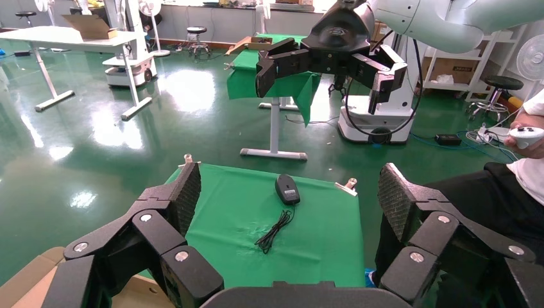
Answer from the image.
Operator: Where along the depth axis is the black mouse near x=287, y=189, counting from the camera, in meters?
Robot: about 0.834 m
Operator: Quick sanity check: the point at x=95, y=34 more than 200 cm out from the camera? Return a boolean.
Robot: true
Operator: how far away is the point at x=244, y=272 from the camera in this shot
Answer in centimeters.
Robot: about 62.6 cm
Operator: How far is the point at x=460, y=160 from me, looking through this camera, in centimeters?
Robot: about 234.6 cm
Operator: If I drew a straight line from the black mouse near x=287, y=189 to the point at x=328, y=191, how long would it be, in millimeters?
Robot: about 137 mm
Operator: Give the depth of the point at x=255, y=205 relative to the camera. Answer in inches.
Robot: about 31.7 in
